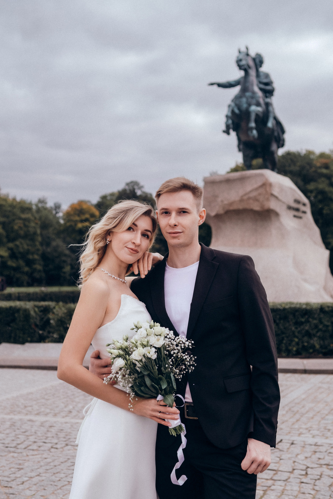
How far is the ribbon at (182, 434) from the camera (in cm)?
225.0
